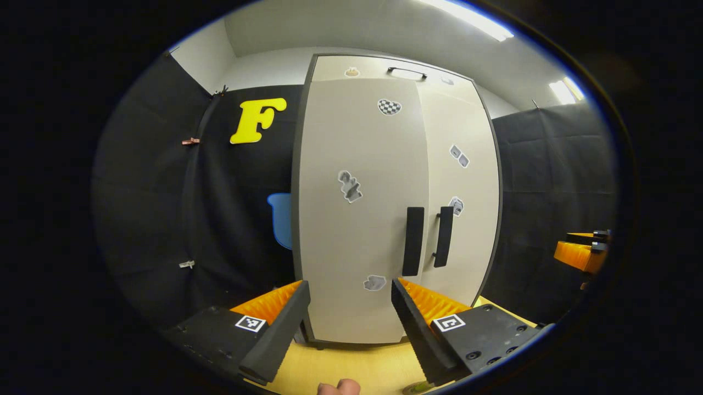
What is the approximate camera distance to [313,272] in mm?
322

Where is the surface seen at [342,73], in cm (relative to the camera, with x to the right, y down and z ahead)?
(-1.9, -37.7, 34.4)

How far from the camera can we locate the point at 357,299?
0.321 meters

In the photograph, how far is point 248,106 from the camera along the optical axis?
746 millimetres

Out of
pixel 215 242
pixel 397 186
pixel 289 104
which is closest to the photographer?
pixel 397 186

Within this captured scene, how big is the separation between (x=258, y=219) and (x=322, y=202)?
0.587m

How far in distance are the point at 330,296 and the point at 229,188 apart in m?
0.735

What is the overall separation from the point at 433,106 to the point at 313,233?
431 millimetres

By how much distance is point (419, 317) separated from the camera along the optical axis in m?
0.078

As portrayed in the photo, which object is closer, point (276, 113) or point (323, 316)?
point (323, 316)

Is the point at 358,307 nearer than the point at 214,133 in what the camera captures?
Yes

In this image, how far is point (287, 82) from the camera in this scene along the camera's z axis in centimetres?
82.9

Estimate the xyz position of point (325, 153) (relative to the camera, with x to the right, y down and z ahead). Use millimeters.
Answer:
(-47, -104, 323)

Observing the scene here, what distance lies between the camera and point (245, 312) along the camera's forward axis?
0.075 metres

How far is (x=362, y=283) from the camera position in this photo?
0.321 metres

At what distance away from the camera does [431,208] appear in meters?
0.332

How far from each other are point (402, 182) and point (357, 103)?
0.216m

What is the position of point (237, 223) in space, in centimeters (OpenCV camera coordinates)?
(-54.2, 12.4, 71.5)

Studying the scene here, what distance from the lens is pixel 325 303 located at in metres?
0.321

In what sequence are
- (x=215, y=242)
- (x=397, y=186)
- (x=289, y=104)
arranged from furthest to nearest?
(x=289, y=104), (x=215, y=242), (x=397, y=186)

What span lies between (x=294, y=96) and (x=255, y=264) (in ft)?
3.534

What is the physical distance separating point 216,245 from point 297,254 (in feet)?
2.176

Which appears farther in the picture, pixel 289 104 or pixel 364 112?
pixel 289 104
